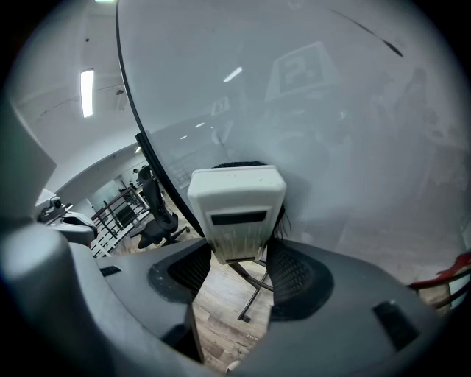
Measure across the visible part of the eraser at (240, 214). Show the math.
True span ≈ 5.5 cm
Edge pixels: (196, 217), (279, 212)
Apparent span = √((279 − 196)² + (217 − 212)²) = 83 px
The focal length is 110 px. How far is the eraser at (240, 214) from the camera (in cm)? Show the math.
Distance from the camera = focal length × true span / apparent span = 110 × 5.5 / 83 = 7.3 cm
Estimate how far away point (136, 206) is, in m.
3.273
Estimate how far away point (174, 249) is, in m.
0.066
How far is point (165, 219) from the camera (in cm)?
117.3
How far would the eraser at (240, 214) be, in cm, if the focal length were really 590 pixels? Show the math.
Distance from the camera = focal length × true span / apparent span = 590 × 5.5 / 83 = 39.1 cm
